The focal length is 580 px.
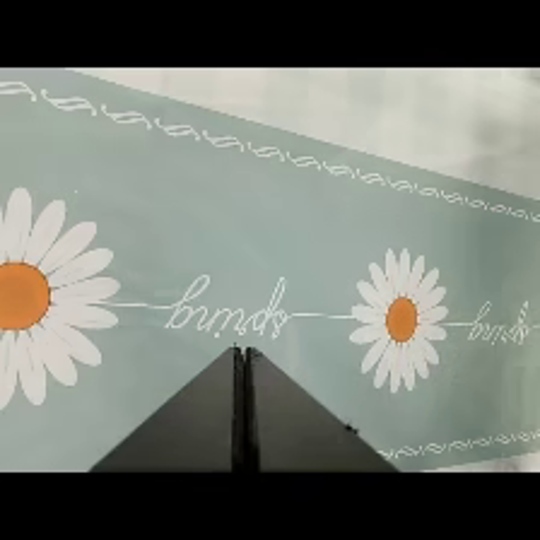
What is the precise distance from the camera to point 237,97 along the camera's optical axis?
40.5cm

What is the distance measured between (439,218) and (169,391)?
0.973ft

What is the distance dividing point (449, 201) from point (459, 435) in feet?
0.73

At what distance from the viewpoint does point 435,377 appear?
1.745 feet

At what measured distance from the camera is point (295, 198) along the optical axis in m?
0.43

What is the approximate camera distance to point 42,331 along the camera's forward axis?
0.33m

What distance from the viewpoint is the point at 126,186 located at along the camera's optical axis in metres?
0.36

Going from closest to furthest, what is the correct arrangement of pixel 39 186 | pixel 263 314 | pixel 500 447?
pixel 39 186 < pixel 263 314 < pixel 500 447

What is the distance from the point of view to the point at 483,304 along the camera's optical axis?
56.6 centimetres

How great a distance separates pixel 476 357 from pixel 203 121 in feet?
1.17

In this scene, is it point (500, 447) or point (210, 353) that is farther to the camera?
point (500, 447)

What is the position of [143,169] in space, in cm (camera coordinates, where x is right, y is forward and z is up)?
(-6.8, 36.6, 6.9)

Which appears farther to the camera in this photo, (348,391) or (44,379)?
(348,391)

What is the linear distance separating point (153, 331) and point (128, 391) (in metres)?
0.04

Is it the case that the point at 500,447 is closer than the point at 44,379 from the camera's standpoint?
No

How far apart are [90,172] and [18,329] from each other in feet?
0.33

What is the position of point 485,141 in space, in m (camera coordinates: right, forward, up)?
(0.227, 0.560, 0.134)

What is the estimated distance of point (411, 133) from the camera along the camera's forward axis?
1.648 feet

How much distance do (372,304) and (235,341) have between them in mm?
137

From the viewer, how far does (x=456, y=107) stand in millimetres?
536

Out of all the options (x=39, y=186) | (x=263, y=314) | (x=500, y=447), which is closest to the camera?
(x=39, y=186)

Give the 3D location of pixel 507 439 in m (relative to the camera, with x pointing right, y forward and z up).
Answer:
(0.266, 0.603, -0.168)

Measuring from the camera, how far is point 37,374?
1.087ft
